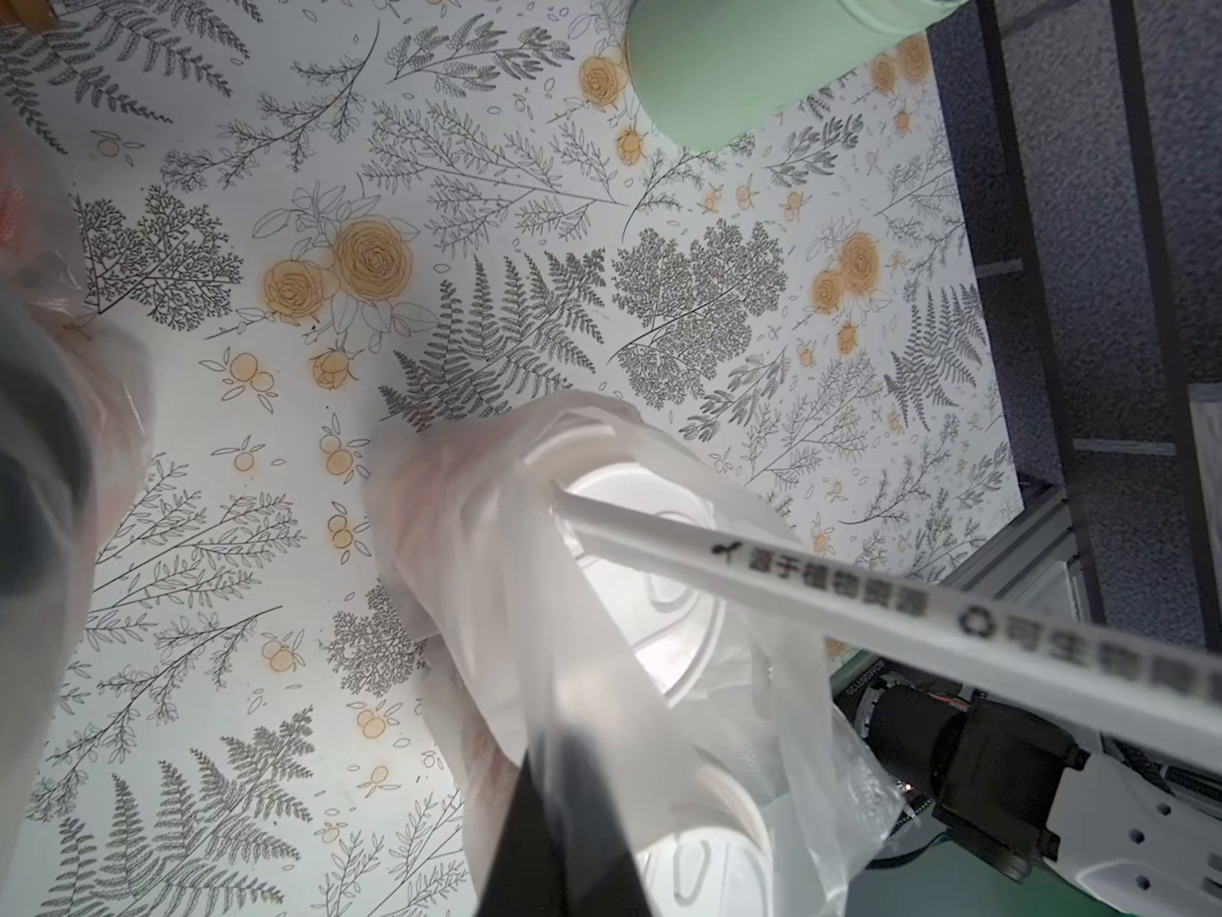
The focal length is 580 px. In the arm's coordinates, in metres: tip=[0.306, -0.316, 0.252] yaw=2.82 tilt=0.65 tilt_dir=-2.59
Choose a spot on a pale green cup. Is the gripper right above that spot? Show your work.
Pale green cup: pixel (777, 3)
Spot straight below the gripper: (357, 535)
Gap right in the image ≈ 0.161 m
Gap up in the image ≈ 0.226 m
Image right, in the arm's axes = (cos(yaw), sin(yaw)) = (cos(2.82), sin(2.82)) = (-0.949, 0.316)
Image up, in the arm's axes = (-sin(yaw), cos(yaw)) = (-0.316, -0.949)
Move = gap right × image right + gap up × image up = 0.161 × (-0.949, 0.316) + 0.226 × (-0.316, -0.949) = (-0.224, -0.164) m
New position = tip + move = (0.306, -0.316) + (-0.224, -0.164) = (0.082, -0.480) m
Length of the move = √((-0.224)² + (-0.164)²) = 0.278 m
Lined up (within 0.02 m)? 0.278 ≥ 0.02, so no
